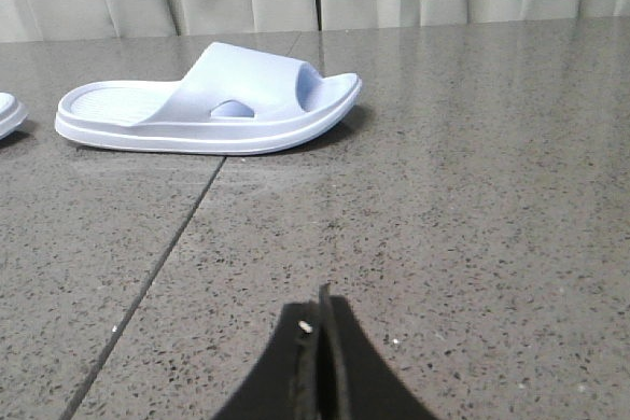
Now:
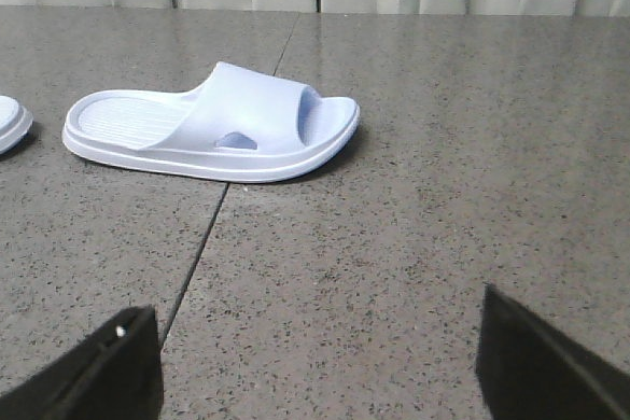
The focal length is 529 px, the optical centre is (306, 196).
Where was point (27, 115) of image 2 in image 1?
[22, 108]
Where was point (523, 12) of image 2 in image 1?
[525, 17]
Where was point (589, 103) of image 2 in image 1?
[604, 77]
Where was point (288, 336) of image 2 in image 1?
[288, 278]
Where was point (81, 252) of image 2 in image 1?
[64, 218]
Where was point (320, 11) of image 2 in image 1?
[321, 29]
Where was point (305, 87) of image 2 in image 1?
[304, 64]
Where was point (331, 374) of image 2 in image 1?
hidden
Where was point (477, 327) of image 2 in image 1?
[505, 261]
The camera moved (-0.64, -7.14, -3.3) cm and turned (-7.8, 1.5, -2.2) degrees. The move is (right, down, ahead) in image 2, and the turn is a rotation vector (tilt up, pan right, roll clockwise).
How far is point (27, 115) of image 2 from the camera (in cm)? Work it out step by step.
Match in image 1: (22, 108)
Lens distortion: small
With the camera's turn undone = (22, 108) rotated by (7.8, -1.5, 2.2) degrees = (-1, 18)
Parallax in y = 18 - 115 = -97 px
Pixels from centre = 18 - 196 = -178 px
Depth = (focal length * move down - pixels from centre * move ahead) / parallax = (529 * (-7.14) - (-178) * (-3.3)) / (-97) = (-3777.06 - 587.4) / (-97) = -4364.46 / (-97) = 45.0 cm
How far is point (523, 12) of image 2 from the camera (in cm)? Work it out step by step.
Match in image 1: (525, 17)
Lens distortion: small
With the camera's turn undone = (525, 17) rotated by (7.8, -1.5, 2.2) degrees = (529, -56)
Parallax in y = -56 - 12 = -68 px
Pixels from centre = -56 - 196 = -252 px
Depth = (focal length * move down - pixels from centre * move ahead) / parallax = (529 * (-7.14) - (-252) * (-3.3)) / (-68) = (-3777.06 - 831.6) / (-68) = -4608.66 / (-68) = 67.8 cm
